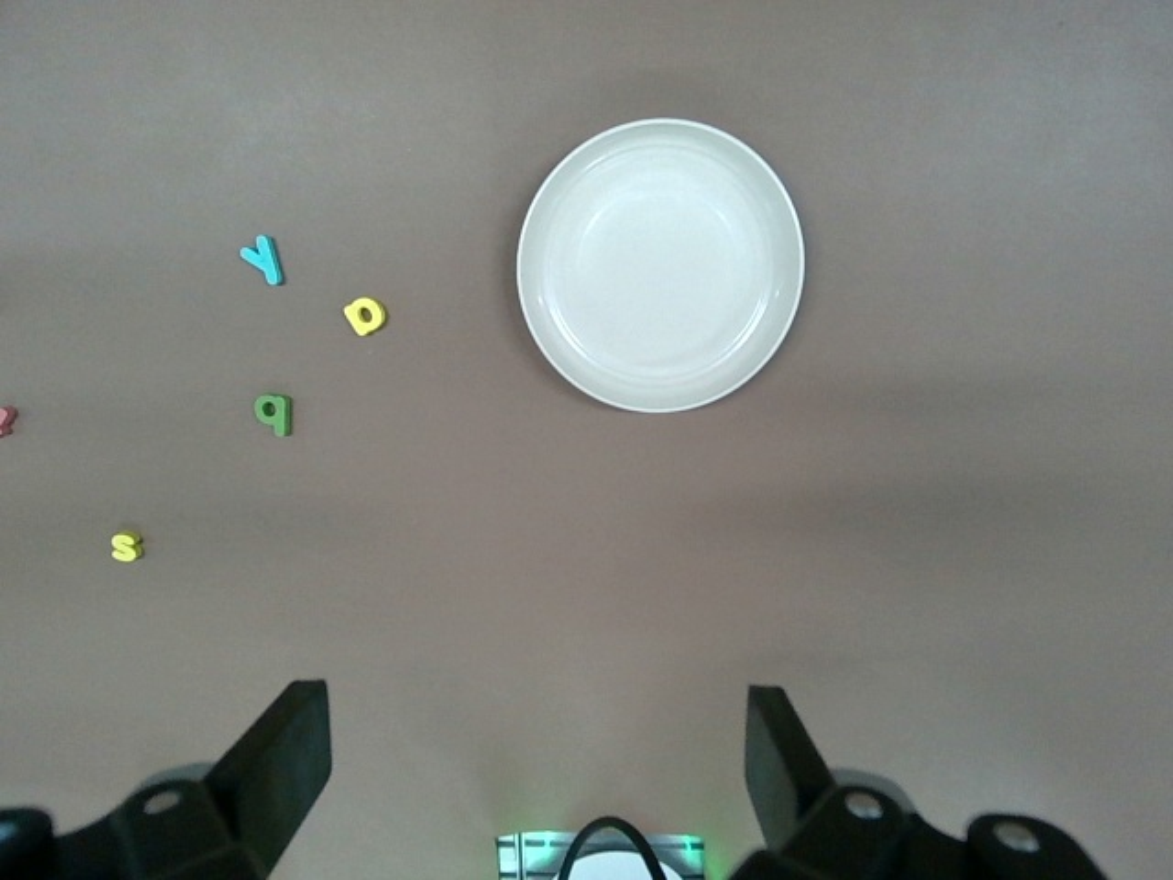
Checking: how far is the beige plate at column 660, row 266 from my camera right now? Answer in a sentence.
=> In this image, the depth of the beige plate at column 660, row 266 is roughly 0.506 metres.
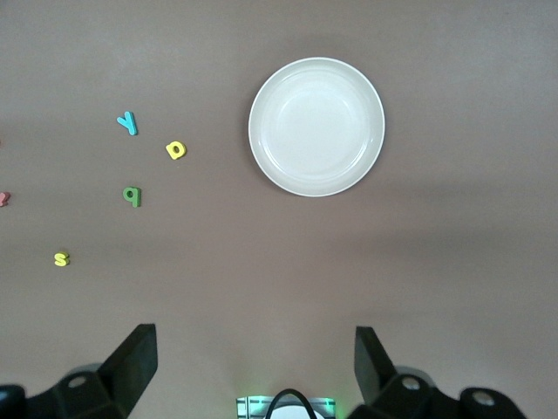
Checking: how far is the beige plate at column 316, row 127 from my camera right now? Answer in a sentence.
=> In this image, the depth of the beige plate at column 316, row 127 is roughly 0.508 metres.
